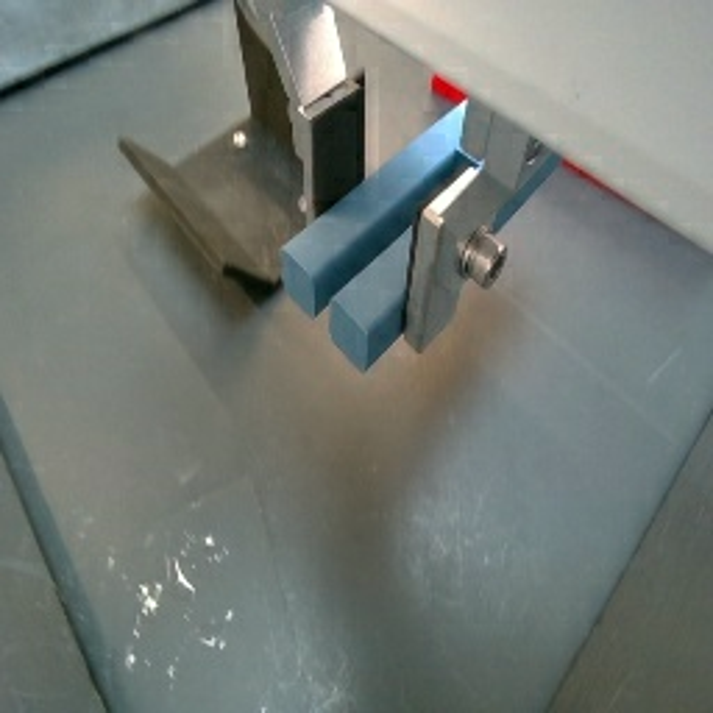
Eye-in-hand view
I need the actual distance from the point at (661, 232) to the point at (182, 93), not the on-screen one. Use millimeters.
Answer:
About 374 mm.
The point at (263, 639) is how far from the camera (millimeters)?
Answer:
181 mm or so.
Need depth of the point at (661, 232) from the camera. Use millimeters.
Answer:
Depth: 286 mm.
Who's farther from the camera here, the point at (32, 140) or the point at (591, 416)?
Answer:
The point at (32, 140), by depth.
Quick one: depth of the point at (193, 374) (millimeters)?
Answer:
The depth is 241 mm.
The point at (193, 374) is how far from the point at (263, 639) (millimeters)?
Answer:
Just about 113 mm.
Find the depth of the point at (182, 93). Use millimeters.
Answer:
Close to 368 mm.
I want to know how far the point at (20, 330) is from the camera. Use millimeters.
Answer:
Depth: 256 mm.
